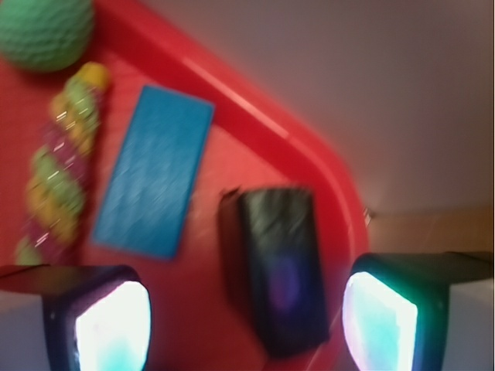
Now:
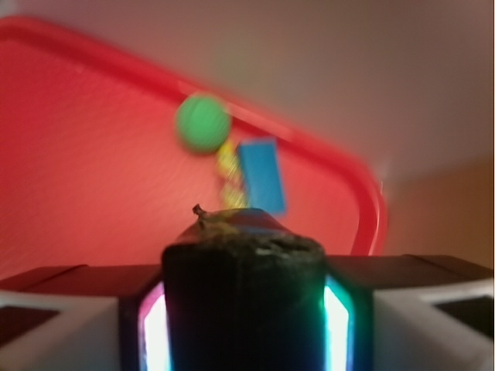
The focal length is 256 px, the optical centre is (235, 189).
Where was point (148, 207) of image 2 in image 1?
out of view
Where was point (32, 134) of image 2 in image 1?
out of view
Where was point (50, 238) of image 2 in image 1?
out of view
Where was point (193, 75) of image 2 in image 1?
out of view
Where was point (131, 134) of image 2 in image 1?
out of view
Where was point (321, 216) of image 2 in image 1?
hidden
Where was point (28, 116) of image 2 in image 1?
out of view
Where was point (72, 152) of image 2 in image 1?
out of view
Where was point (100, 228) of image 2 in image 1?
out of view
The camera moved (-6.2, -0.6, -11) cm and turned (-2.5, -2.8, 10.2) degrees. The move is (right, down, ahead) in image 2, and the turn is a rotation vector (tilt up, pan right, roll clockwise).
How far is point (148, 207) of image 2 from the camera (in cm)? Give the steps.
Match in image 1: out of view, so can't triangulate
Depth by eye ≈ 19.3 cm
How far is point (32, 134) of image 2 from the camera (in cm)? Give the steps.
Match in image 1: out of view, so can't triangulate
Depth by eye ≈ 17.9 cm
